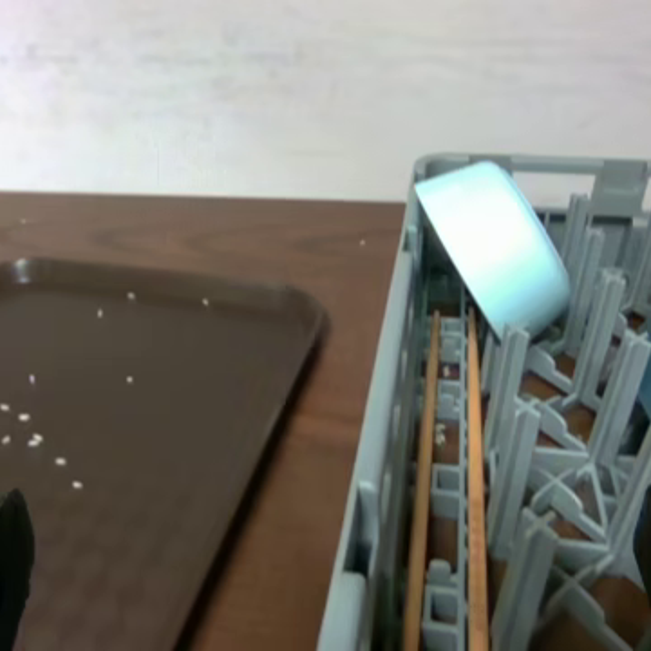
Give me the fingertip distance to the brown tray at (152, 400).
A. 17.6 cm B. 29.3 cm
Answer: B. 29.3 cm
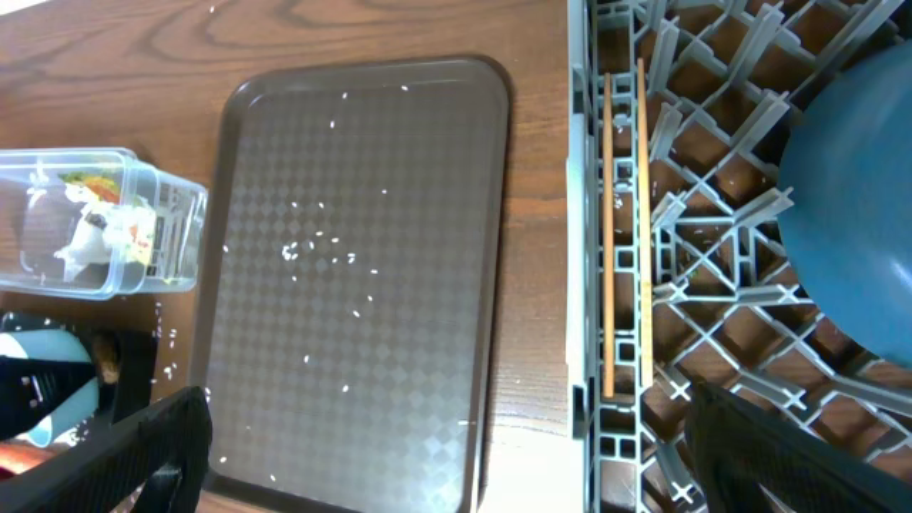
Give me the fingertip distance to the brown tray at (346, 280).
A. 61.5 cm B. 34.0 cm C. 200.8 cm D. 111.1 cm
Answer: B. 34.0 cm
